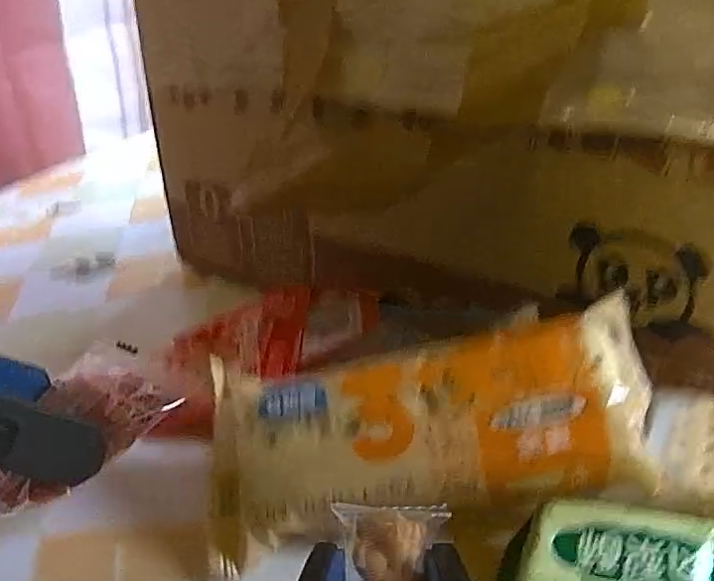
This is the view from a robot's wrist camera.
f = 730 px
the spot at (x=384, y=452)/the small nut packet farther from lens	The spot at (x=384, y=452).
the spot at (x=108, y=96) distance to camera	70.4 cm.
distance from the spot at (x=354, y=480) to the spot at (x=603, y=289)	11.0 cm.
